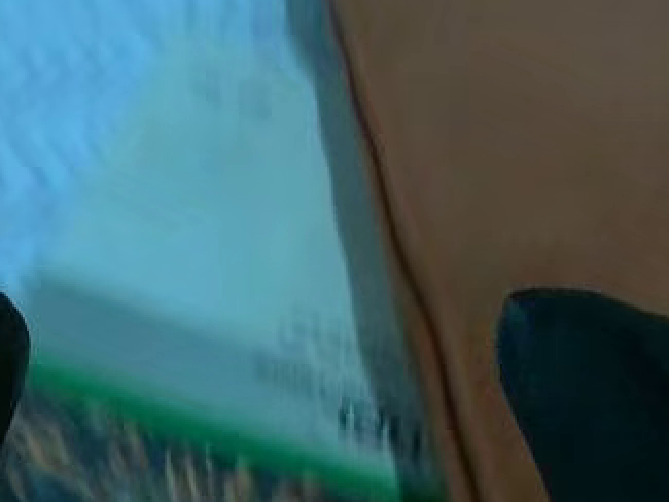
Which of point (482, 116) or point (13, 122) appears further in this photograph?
point (13, 122)

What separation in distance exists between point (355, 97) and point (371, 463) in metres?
0.111

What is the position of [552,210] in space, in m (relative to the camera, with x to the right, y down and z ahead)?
(0.049, -0.009, 0.202)

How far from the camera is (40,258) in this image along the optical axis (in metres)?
0.282

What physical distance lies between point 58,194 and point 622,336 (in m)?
0.253

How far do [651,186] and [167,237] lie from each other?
0.529ft

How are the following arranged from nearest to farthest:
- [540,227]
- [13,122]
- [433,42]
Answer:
1. [540,227]
2. [433,42]
3. [13,122]

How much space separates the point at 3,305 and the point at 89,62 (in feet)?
0.892

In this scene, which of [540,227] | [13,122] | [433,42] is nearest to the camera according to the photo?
[540,227]

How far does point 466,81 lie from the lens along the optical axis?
235 millimetres

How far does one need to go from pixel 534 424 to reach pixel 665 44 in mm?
165

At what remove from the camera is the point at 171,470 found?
244 millimetres

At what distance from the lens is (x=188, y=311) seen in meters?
0.277

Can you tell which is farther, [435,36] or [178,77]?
[178,77]

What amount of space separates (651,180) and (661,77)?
37 mm

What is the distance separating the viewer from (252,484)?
0.803 feet

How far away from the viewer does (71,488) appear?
9.27 inches

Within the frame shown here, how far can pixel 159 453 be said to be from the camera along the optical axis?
0.246m

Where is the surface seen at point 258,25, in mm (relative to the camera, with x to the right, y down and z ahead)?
(-35, -102, 373)

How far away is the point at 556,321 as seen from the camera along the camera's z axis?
0.096m

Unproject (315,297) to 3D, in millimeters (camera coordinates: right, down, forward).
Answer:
(-7, 16, 288)

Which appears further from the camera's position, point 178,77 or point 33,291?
point 178,77

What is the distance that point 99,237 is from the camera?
0.291 m
